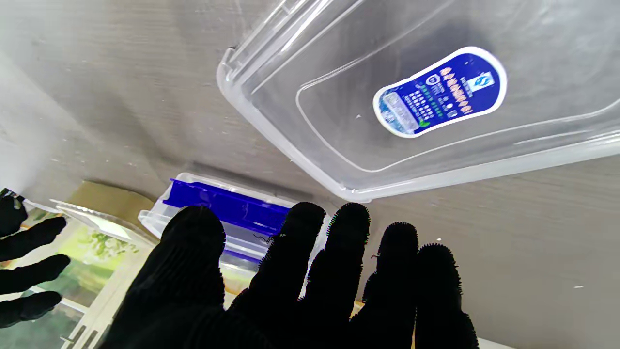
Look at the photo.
Which is nearer in depth, the oval blue sticker at <440, 91> or the spot at pixel <76, 123>?
The oval blue sticker at <440, 91>.
What depth does the camera see the spot at pixel <128, 147> at? In cm, please.
30.9 cm.
What distance separates the spot at pixel <568, 287> from the camera? In cm, please.
26.8 cm.
Camera distance of the spot at pixel <604, 96>? In cm, please.
11.2 cm.
